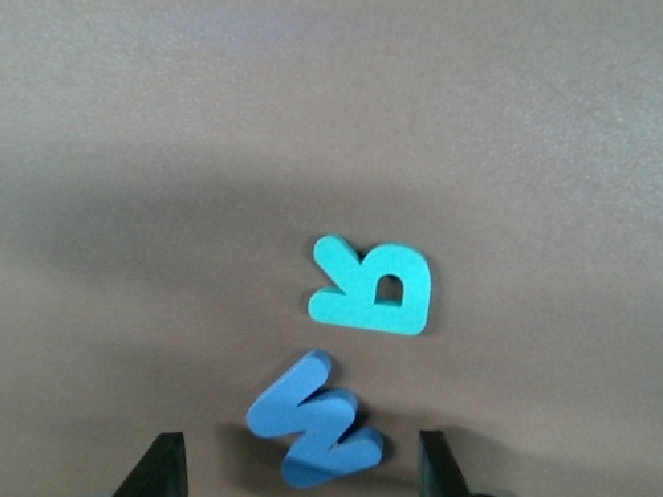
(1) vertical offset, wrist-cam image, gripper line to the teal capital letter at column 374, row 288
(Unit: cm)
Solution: Up 5.4 cm
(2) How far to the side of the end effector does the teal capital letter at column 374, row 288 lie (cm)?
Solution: Right 2.2 cm
